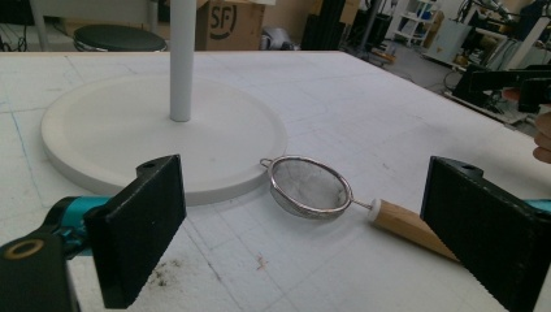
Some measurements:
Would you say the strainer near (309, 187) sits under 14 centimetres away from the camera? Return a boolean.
false
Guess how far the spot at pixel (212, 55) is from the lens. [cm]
around 47.6 centimetres
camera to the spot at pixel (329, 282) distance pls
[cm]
around 17.4 centimetres
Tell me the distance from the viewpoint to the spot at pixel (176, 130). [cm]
around 25.1 centimetres
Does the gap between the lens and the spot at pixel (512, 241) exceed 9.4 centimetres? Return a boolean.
false
